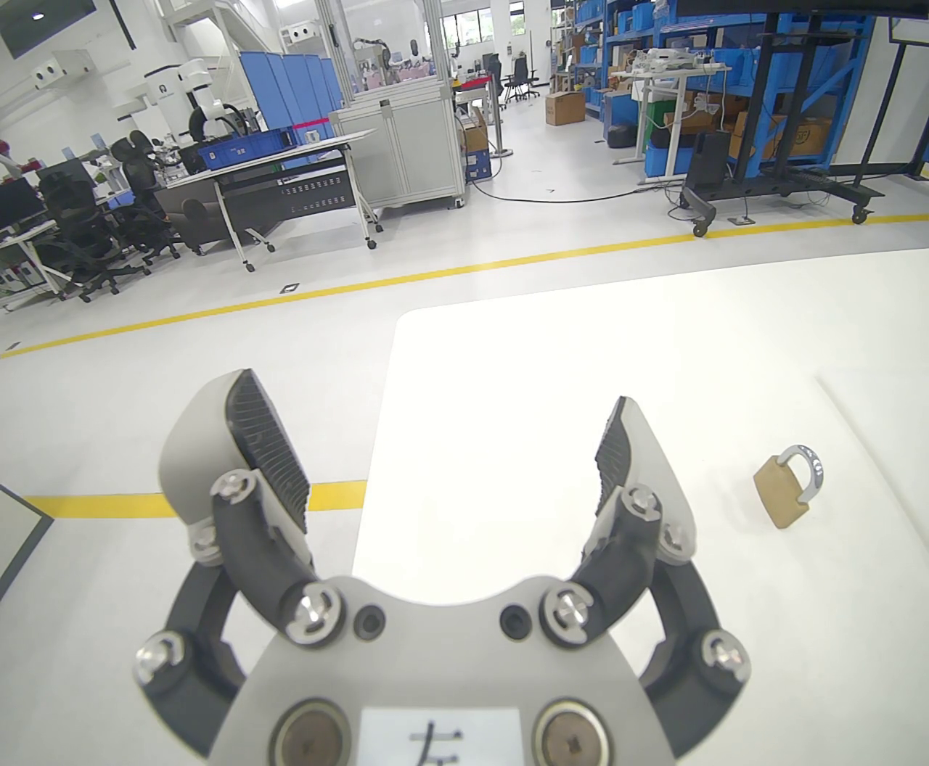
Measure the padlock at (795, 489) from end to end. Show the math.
True span: about 4.1 cm
Opposite edges: (778, 455), (806, 510)
Span in the image = sqrt((806 - 778)^2 + (510 - 455)^2) = 62 px
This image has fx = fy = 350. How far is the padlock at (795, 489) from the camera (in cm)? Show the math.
Distance from the camera = focal length * true span / span in the image = 350 * 4.1 / 62 = 23.1 cm
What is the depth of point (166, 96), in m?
2.532
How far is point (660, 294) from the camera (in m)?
0.461
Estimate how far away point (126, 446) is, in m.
1.481
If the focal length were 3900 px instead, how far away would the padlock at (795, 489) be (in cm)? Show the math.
Distance from the camera = focal length * true span / span in the image = 3900 * 4.1 / 62 = 257.9 cm
